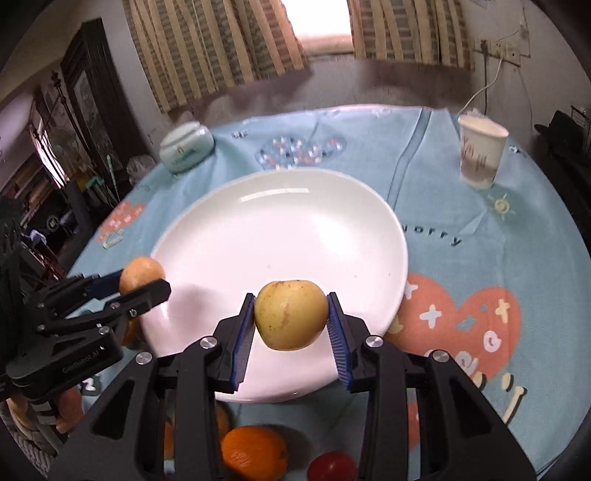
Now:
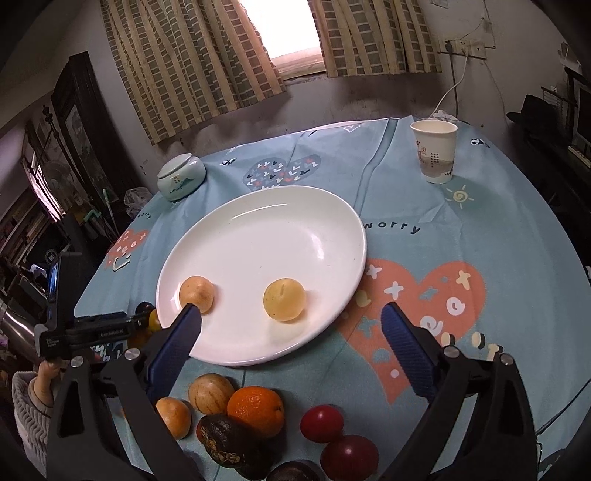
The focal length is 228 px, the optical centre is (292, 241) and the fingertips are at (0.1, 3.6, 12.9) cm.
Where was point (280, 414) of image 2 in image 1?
[284, 463]
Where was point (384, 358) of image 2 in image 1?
[411, 399]
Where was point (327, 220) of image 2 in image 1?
[356, 217]
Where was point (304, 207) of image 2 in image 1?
[327, 197]
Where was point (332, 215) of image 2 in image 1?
[362, 212]
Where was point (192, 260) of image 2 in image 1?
[189, 246]
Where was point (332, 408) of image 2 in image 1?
[346, 458]
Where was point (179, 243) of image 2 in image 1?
[175, 224]
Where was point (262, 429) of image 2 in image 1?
[262, 478]
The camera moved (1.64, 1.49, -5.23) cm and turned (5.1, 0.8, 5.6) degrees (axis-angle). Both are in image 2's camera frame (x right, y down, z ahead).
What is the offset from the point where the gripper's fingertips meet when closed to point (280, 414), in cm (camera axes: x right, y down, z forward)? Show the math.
Match in image 1: (284, 463)
Lens distortion: too large to triangulate
Depth: about 13.1 cm
Right of the camera: about -0.9 cm
Down from the camera: about 12.6 cm
Offset = (right, down, depth) - fingertips = (-0.9, 12.6, 13.1) - (0.1, 3.6, 12.9) = (-1.0, 9.0, 0.2) cm
Would the fingertips close on that exact spot? no
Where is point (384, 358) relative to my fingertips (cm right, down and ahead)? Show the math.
Match in image 1: (411, 399)
Lens distortion: too large to triangulate
Depth: about 15.8 cm
Right of the camera: about 7.6 cm
Down from the camera: about 9.6 cm
Offset = (right, down, depth) - fingertips = (7.6, 9.6, 15.8) - (0.1, 3.6, 12.9) = (7.5, 6.0, 2.9) cm
Would the fingertips close on that exact spot? no
